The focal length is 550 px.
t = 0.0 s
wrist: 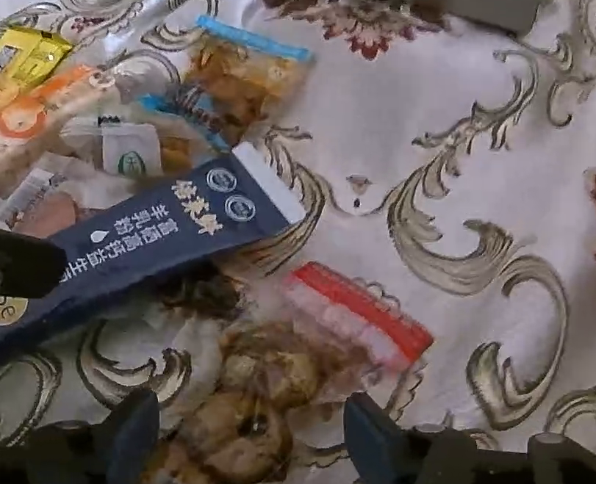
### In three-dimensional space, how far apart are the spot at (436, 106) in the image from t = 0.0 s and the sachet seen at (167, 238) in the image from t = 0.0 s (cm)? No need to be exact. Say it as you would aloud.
seventeen centimetres

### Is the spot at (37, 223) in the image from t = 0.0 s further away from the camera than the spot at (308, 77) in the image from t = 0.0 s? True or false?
false

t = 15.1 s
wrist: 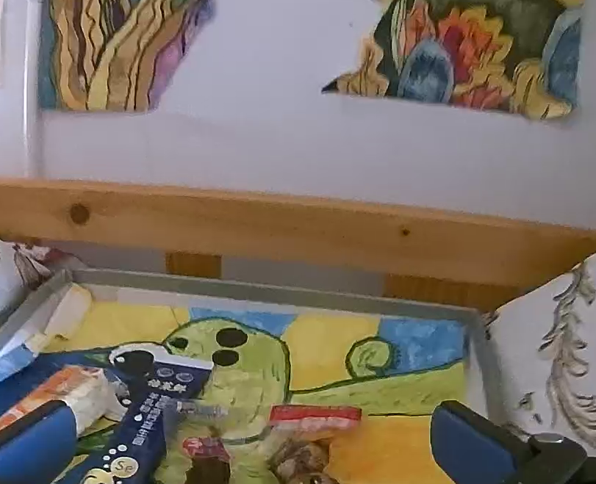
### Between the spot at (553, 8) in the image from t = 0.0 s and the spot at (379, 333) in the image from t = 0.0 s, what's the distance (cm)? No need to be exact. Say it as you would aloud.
twenty-nine centimetres

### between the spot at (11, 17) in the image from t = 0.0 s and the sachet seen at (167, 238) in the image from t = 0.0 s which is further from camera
the spot at (11, 17) in the image from t = 0.0 s

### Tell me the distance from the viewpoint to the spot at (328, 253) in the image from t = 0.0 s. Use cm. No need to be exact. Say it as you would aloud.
twenty-three centimetres

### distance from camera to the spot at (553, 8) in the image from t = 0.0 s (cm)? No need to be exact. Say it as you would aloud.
thirty-three centimetres

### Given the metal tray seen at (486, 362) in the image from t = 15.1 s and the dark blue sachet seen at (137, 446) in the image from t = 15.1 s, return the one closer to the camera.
the dark blue sachet

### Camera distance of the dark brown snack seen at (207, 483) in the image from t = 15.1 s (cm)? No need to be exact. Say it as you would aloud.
twenty-eight centimetres

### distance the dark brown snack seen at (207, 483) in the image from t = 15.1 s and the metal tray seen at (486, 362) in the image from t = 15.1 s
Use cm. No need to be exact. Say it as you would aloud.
twenty centimetres

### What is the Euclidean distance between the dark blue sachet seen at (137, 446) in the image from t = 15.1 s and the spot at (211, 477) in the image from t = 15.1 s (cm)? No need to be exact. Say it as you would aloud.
six centimetres

